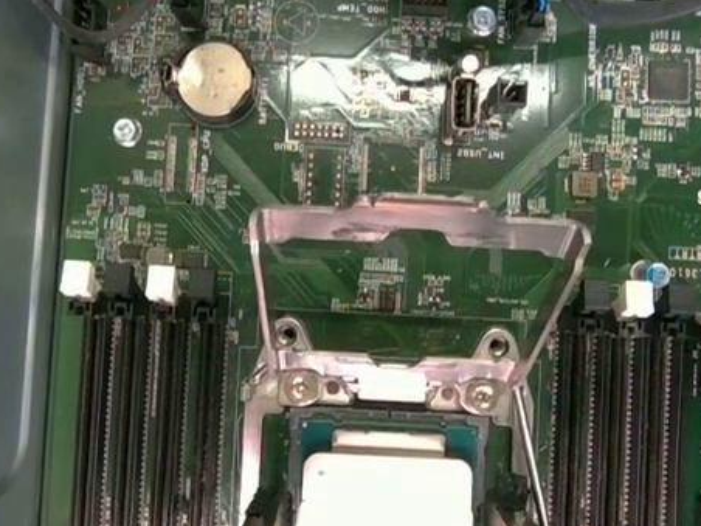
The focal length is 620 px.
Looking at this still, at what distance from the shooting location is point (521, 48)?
16.7cm

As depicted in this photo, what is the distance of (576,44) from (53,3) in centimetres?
13.9

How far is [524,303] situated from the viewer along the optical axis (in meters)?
0.17

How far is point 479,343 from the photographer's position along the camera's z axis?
0.16 metres

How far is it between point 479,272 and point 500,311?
0.01m

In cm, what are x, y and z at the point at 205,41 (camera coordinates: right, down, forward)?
(-3.8, -5.9, 16.2)

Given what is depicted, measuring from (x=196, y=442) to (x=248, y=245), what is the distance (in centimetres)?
5.4

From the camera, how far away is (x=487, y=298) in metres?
0.17

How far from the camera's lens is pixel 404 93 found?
0.546 ft

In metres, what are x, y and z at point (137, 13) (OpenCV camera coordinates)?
(-0.053, -0.062, 0.151)

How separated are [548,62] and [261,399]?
11.9 cm

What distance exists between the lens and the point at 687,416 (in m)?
0.16

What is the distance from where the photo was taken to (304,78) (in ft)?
0.55

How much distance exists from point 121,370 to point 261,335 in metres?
0.04

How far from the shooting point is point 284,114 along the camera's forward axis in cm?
16.6

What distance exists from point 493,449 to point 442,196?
0.07 meters

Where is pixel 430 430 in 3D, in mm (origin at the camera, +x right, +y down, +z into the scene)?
(20, 43, 157)

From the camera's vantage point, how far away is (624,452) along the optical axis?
160mm
